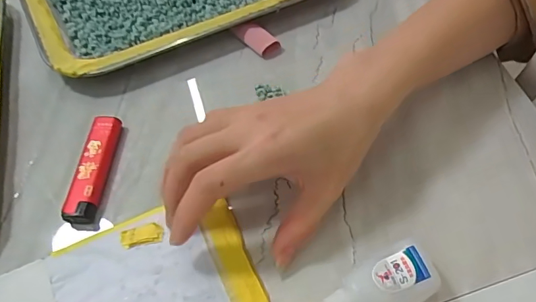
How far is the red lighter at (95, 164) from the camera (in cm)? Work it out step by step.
Opposite edges: (110, 116), (74, 226)
Real span ≈ 7.7 cm
Span in pixels = sqrt((110 - 74)^2 + (226 - 116)^2) = 116 px
Focal length ≈ 450 px
Distance from the camera = focal length * real span / span in pixels = 450 * 7.7 / 116 = 29.9 cm
